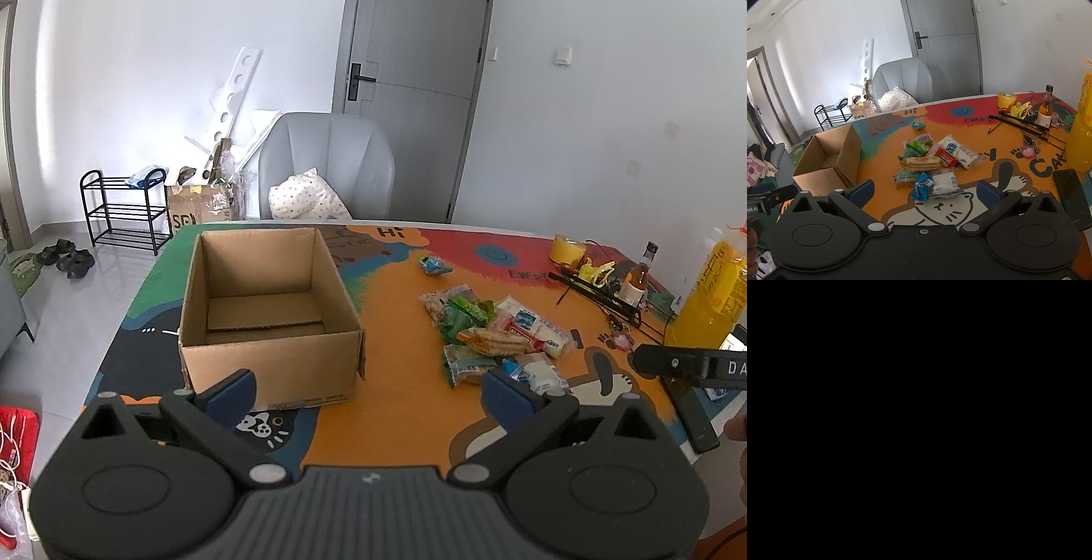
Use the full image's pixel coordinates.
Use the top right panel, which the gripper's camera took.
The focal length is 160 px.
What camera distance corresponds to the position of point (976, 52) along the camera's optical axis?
5.861 feet

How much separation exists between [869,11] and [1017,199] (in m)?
2.296

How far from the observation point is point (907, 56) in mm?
1853

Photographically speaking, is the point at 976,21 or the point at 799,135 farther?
the point at 799,135

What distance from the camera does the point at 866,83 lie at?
1846 mm

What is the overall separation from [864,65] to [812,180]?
1.903 m

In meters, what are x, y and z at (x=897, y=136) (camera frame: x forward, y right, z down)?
(0.551, -0.092, -0.020)

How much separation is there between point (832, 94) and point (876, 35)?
3.620 feet

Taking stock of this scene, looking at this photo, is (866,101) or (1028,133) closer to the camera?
(1028,133)

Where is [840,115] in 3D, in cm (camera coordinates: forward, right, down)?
(227.2, -132.9, -43.2)

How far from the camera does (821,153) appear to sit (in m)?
0.485

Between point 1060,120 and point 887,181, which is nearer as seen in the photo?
point 887,181

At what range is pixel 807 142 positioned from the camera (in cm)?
217.5

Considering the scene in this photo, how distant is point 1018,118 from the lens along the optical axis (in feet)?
1.560

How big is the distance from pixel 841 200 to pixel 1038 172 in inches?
15.83

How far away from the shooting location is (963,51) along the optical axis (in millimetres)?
1790

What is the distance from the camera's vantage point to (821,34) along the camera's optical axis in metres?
1.541
